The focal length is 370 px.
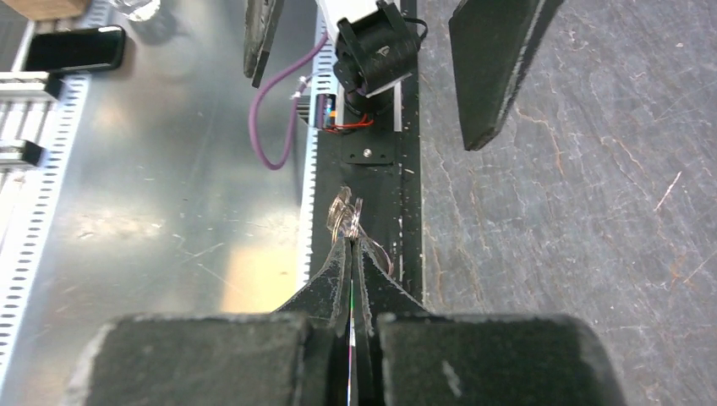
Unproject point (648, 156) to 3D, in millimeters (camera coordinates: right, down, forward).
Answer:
(383, -63, 475)

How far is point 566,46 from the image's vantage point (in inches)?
20.84

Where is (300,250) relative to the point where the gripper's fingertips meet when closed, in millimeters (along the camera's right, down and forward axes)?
(-68, 41, 304)

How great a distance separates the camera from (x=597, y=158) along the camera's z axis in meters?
0.477

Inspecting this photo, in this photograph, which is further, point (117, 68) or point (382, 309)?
point (117, 68)

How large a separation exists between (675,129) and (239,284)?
0.605 m

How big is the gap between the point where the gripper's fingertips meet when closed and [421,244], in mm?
317

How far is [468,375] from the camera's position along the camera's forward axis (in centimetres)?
3.1

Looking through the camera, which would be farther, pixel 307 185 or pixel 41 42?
pixel 41 42

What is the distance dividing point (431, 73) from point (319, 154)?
203 mm

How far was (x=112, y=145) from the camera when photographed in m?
0.508

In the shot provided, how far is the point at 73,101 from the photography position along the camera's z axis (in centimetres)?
53.3

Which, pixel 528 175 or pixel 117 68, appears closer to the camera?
pixel 528 175

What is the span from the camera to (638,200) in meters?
0.458

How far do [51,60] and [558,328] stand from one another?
0.734 meters

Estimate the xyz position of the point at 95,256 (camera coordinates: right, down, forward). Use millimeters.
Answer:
(-335, 68, 462)

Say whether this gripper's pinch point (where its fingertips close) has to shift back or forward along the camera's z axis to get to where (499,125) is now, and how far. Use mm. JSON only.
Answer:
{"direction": "back", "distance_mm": 34}

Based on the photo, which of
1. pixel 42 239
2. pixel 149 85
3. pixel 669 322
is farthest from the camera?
pixel 149 85

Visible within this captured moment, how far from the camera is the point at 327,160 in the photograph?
488mm

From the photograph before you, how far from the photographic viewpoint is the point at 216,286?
0.446 metres

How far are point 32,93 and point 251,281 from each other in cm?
43.0

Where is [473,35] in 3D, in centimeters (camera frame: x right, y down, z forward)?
(4.3, -6.2, 13.4)

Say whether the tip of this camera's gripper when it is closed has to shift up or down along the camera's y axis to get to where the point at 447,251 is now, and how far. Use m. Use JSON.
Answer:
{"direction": "down", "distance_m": 0.041}

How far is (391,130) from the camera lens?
1.608 ft

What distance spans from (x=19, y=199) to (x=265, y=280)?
362 mm

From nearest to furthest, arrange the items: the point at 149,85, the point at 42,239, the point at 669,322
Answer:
the point at 669,322
the point at 42,239
the point at 149,85

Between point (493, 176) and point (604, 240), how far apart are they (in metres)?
0.153
